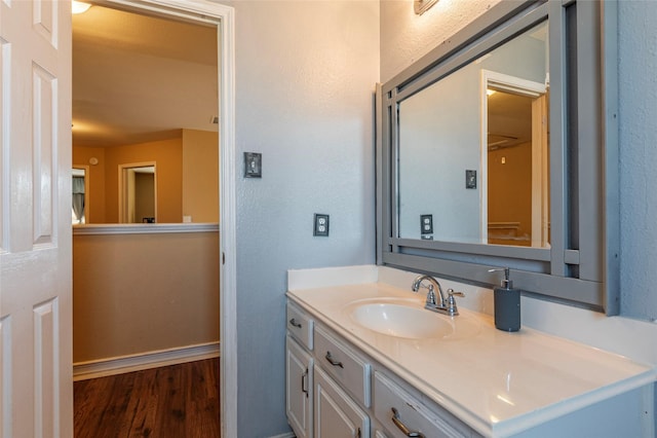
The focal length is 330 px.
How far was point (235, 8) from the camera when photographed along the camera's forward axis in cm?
153

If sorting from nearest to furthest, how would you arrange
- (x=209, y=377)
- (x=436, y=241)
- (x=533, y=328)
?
(x=533, y=328)
(x=436, y=241)
(x=209, y=377)

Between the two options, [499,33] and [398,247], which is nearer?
[499,33]

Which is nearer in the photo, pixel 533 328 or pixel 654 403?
pixel 654 403

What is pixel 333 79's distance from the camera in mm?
1714

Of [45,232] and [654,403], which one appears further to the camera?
[45,232]

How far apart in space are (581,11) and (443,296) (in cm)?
95

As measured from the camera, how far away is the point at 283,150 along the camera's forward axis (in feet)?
5.31

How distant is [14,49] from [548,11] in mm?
1515

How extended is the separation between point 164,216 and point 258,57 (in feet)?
13.3

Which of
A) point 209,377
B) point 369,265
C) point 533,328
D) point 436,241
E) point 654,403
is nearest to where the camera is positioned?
point 654,403

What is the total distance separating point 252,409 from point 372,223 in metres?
1.08

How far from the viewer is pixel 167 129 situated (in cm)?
446

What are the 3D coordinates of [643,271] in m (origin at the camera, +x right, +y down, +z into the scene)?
(0.74, 0.12, 0.79)

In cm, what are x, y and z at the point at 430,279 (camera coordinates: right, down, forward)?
(38, 22, 124)

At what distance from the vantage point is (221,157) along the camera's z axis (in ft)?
5.04

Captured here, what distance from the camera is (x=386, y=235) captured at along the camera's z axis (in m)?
1.71

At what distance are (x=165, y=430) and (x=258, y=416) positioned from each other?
1.96 feet

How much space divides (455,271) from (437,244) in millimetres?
150

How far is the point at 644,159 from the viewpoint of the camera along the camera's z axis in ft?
2.56

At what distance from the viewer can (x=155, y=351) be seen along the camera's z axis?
2537mm

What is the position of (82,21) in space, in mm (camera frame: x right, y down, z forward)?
(-1449, -1164, 1966)

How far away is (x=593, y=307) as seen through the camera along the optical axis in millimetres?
854
